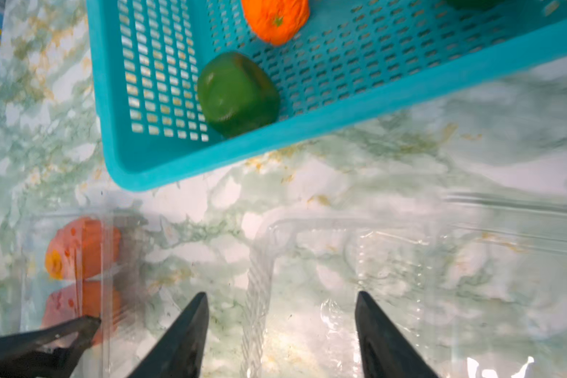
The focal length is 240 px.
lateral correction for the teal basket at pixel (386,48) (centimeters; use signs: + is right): 9.9
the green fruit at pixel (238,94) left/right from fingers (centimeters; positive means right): -3.0
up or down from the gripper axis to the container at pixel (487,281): down
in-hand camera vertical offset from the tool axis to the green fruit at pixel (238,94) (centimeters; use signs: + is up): 4.9
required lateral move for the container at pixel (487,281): right
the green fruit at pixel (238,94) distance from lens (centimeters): 19.7
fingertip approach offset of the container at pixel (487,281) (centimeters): 6.7
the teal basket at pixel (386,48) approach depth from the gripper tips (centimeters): 18.1
